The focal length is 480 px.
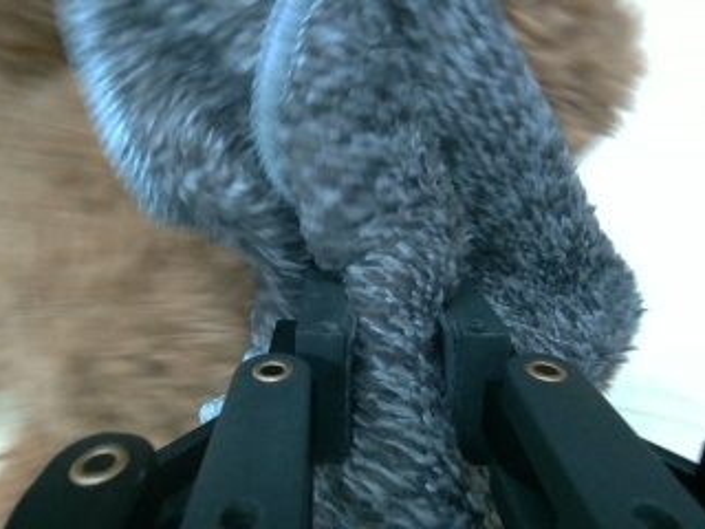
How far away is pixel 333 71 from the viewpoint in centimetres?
8.1

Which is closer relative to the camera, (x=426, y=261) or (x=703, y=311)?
(x=426, y=261)

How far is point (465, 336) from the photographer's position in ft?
0.246

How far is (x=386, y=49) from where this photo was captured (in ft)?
0.271

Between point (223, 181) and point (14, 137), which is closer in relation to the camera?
point (223, 181)

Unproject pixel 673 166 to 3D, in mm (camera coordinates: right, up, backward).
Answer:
(130, 40, -197)

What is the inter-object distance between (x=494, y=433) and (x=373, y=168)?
0.155 ft

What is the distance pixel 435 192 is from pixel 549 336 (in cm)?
3.9

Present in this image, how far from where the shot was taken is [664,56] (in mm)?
215

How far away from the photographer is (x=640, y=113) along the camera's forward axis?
0.680 ft

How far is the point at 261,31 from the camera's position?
0.084 metres

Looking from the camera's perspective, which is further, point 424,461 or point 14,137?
point 14,137

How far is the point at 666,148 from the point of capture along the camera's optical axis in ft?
0.657

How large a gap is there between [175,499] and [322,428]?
0.077ft

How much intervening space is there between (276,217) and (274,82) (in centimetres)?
2.4

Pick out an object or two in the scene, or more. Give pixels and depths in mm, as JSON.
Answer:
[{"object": "grey knit garment", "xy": [424, 166], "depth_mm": 87}]

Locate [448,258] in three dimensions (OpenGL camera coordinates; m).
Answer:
(0.018, 0.001, -0.089)

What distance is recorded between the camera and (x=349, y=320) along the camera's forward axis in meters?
0.079
